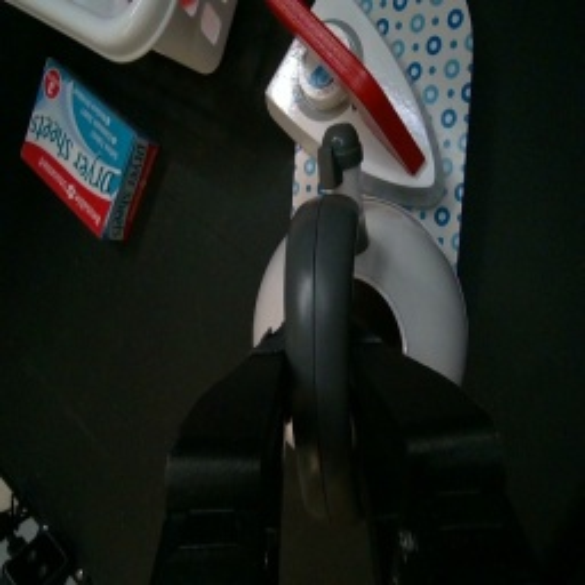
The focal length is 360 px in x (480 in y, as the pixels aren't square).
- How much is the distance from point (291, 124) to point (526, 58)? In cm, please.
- 15.9 cm
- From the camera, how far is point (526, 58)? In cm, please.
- 23.4 cm
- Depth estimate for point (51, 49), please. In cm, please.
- 38.4 cm
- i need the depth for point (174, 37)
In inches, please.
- 9.8 in
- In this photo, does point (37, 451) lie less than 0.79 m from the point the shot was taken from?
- yes
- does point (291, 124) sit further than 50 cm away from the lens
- no
